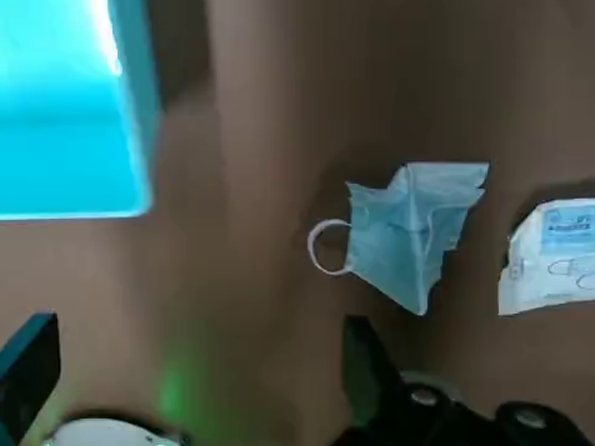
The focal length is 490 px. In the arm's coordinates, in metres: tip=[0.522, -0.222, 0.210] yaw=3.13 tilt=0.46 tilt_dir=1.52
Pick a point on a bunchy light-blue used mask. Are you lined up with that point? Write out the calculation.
Bunchy light-blue used mask: at (404, 226)
Spot straight below the gripper: (227, 70)
Offset right in the picture ≈ 0.133 m
Offset up in the picture ≈ -0.114 m
Picture right, in the arm's axes = (cos(yaw), sin(yaw)) = (cos(3.13), sin(3.13)) = (-1.000, 0.012)
Picture up, in the arm's axes = (-sin(yaw), cos(yaw)) = (-0.012, -1.000)
Move = offset right × picture right + offset up × picture up = 0.133 × (-1.000, 0.012) + (-0.114) × (-0.012, -1.000) = (-0.132, 0.116) m
Goal = tip + move = (0.522, -0.222) + (-0.132, 0.116) = (0.390, -0.106) m
Distance to move = √((-0.132)² + 0.116²) = 0.176 m
Lined up (within 0.02 m)? 0.176 ≥ 0.02, so no
